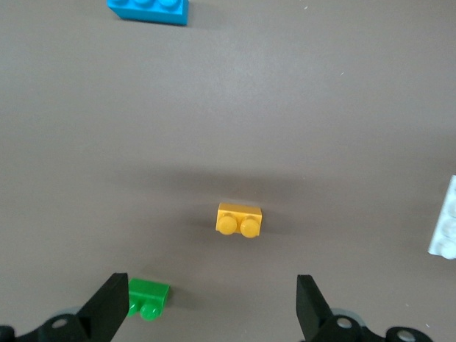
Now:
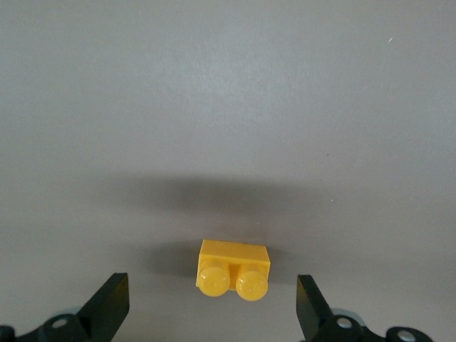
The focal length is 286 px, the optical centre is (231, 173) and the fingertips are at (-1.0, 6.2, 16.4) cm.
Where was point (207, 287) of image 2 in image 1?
[222, 228]
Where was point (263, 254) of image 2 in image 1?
[258, 210]
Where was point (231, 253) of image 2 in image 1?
[238, 210]
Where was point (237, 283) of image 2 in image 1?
[241, 227]
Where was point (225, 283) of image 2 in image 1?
[233, 227]
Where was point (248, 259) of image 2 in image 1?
[248, 214]
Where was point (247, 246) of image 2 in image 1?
[248, 207]
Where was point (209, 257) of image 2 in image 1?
[224, 211]
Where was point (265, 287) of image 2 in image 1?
[258, 229]
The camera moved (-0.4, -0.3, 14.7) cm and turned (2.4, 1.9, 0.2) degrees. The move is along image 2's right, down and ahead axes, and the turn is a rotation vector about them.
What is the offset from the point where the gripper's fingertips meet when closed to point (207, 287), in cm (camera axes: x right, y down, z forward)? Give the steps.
Match in image 1: (222, 228)
Lens distortion: small
With the camera's turn undone = (222, 228) rotated by (-2.4, -1.9, -0.2) degrees = (213, 241)
Shift in y = 241 − 287 = -46 px
Pixels from centre = 241 − 173 = 68 px
Depth = (focal length × move down − pixels from centre × move ahead) / shift = (286 × (-0.3) − 68 × 14.7) / (-46) = (-85.8 − 999.6) / (-46) = -1085.4 / (-46) = 23.6 cm
Right of the camera = (x − centre x) × depth / focal length = (207 − 231) × 23.6 / 286 = -2.0 cm
Down from the camera = (y − centre y) × depth / focal length = (287 − 173) × 23.6 / 286 = 9.4 cm
Offset = (right, down, depth) − fingertips = (-2.0, 9.4, 23.6) − (-1.0, 6.2, 16.4) = (-1.0, 3.2, 7.2) cm
Between the fingers? no
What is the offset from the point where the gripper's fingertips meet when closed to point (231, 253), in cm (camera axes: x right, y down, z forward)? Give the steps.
Match in image 1: (238, 210)
Lens distortion: small
With the camera's turn undone = (238, 210) rotated by (-2.4, -1.9, -0.2) degrees = (229, 222)
Shift in y = 222 − 253 = -31 px
Pixels from centre = 222 − 173 = 49 px
Depth = (focal length × move down − pixels from centre × move ahead) / shift = (286 × (-0.3) − 49 × 14.7) / (-31) = (-85.8 − 720.3) / (-31) = -806.1 / (-31) = 26.0 cm
Right of the camera = (x − centre x) × depth / focal length = (231 − 231) × 26.0 / 286 = 0.0 cm
Down from the camera = (y − centre y) × depth / focal length = (253 − 173) × 26.0 / 286 = 7.3 cm
Offset = (right, down, depth) − fingertips = (0.0, 7.3, 26.0) − (-1.0, 6.2, 16.4) = (1.0, 1.1, 9.6) cm
Between the fingers? no
